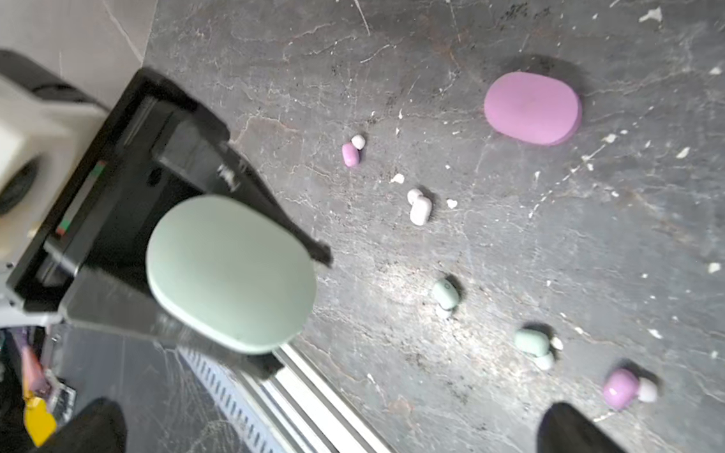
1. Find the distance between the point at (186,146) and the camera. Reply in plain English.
Estimated at 15.8 cm.
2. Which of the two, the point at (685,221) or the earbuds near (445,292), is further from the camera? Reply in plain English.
Farther: the earbuds near (445,292)
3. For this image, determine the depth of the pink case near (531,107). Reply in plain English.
28.1 cm, roughly.
